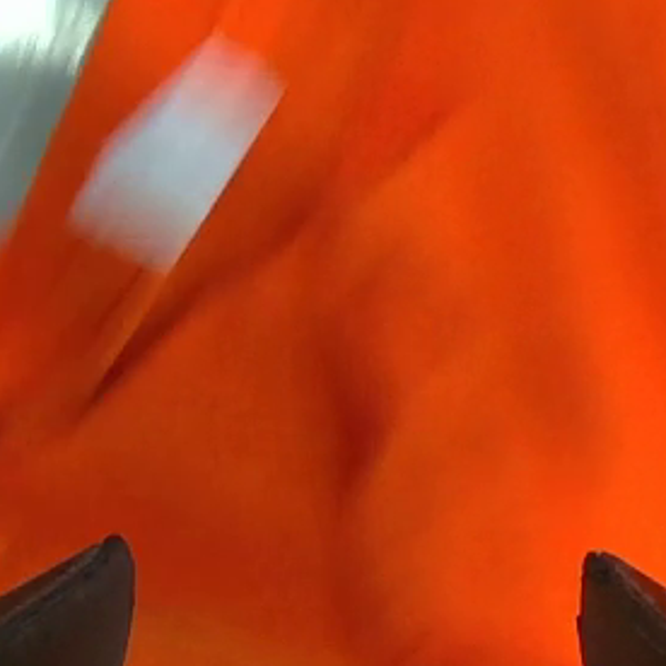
(1) Which way should the little white tag near (165, 167) slide to get farther from the centre of the photo, right or left?
1: right
2: left
Solution: 2
(2) If you ran np.fliplr on the photo, which side would the little white tag near (165, 167) appear on, right or left?
1: left
2: right
Solution: 2
